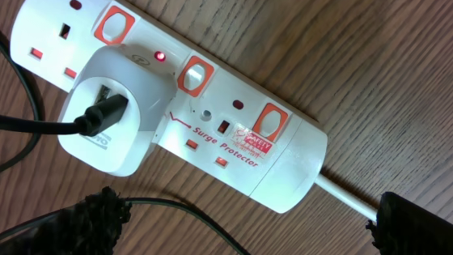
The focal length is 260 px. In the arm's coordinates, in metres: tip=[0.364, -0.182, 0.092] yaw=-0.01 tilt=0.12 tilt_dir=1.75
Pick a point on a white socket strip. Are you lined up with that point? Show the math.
White socket strip: at (262, 137)
Spot straight below the gripper: (255, 129)
Gap right in the image ≈ 0.005 m
Gap up in the image ≈ -0.006 m
Image right, in the arm's axes = (cos(yaw), sin(yaw)) = (cos(-0.01), sin(-0.01)) = (1.000, -0.010)
Image up, in the arm's axes = (-sin(yaw), cos(yaw)) = (0.010, 1.000)
Move = gap right * image right + gap up * image up = 0.005 * (1.000, -0.010) + (-0.006) * (0.010, 1.000) = (0.005, -0.006) m
Target = tip + move = (0.364, -0.182) + (0.005, -0.006) = (0.369, -0.188) m
Length of the move = sqrt(0.005^2 + (-0.006)^2) = 0.008 m
Lined up (within 0.02 m)? 0.008 < 0.02, so yes
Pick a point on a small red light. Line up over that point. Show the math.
Small red light: at (161, 57)
Spot straight below the gripper: (255, 129)
Gap right in the image ≈ -0.055 m
Gap up in the image ≈ 0.043 m
Image right, in the arm's axes = (cos(yaw), sin(yaw)) = (cos(-0.01), sin(-0.01)) = (1.000, -0.010)
Image up, in the arm's axes = (-sin(yaw), cos(yaw)) = (0.010, 1.000)
Move = gap right * image right + gap up * image up = -0.055 * (1.000, -0.010) + 0.043 * (0.010, 1.000) = (-0.055, 0.044) m
Target = tip + move = (0.364, -0.182) + (-0.055, 0.044) = (0.309, -0.138) m
Length of the move = sqrt((-0.055)^2 + 0.044^2) = 0.070 m
Lined up before the move (within 0.02 m)? 0.070 >= 0.02, so no
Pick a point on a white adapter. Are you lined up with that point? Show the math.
White adapter: at (123, 142)
Spot straight below the gripper: (255, 129)
Gap right in the image ≈ -0.066 m
Gap up in the image ≈ 0.004 m
Image right, in the arm's axes = (cos(yaw), sin(yaw)) = (cos(-0.01), sin(-0.01)) = (1.000, -0.010)
Image up, in the arm's axes = (-sin(yaw), cos(yaw)) = (0.010, 1.000)
Move = gap right * image right + gap up * image up = -0.066 * (1.000, -0.010) + 0.004 * (0.010, 1.000) = (-0.066, 0.005) m
Target = tip + move = (0.364, -0.182) + (-0.066, 0.005) = (0.298, -0.177) m
Length of the move = sqrt((-0.066)^2 + 0.005^2) = 0.066 m
Lined up (within 0.02 m)? 0.066 >= 0.02, so no
